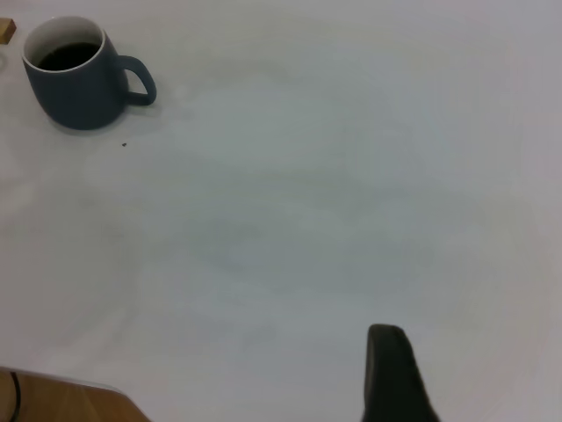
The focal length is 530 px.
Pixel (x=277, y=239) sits 52.8 cm from the camera.
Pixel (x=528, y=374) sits 46.7 cm from the camera.
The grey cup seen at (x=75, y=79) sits 52.9 cm from the camera.
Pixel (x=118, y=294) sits 49.6 cm from the camera.
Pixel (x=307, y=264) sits 51.5 cm from the camera.
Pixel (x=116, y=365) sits 46.3 cm from the camera.
